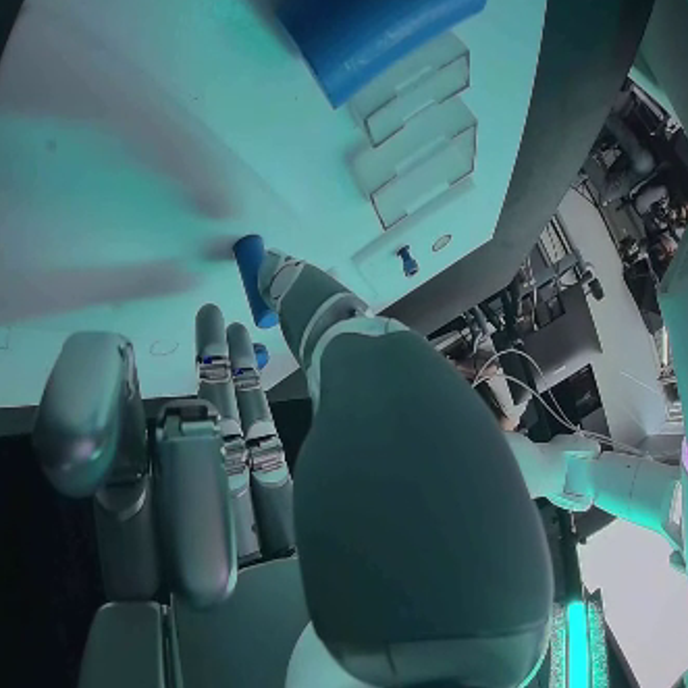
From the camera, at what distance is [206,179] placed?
0.354 ft

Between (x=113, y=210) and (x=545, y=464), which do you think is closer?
(x=113, y=210)

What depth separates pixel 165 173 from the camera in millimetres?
93

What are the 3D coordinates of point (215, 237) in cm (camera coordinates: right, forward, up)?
(-6.8, 13.8, 4.8)

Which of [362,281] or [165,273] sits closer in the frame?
[165,273]

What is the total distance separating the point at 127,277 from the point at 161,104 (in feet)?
0.264

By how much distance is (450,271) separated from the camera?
39.0 centimetres

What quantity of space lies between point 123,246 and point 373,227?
163 mm

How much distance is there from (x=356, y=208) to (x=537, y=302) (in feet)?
5.122

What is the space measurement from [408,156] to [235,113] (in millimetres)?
84

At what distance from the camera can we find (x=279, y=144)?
0.114 m

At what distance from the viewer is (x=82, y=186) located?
71 millimetres

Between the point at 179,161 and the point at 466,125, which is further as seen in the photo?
the point at 466,125

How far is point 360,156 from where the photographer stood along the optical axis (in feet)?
0.452

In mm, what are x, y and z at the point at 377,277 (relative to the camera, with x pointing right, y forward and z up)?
(33, 272, 52)

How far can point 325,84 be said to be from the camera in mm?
70

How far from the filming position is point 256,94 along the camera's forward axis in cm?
9.0

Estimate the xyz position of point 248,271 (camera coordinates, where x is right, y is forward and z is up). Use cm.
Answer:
(-4.8, 13.6, 3.1)

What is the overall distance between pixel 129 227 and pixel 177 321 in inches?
3.33

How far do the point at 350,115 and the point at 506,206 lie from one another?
25.7 cm

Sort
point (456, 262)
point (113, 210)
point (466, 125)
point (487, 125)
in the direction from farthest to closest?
1. point (456, 262)
2. point (487, 125)
3. point (466, 125)
4. point (113, 210)

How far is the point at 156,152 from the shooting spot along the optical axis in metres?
0.084

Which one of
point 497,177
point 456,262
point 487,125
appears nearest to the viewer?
point 487,125
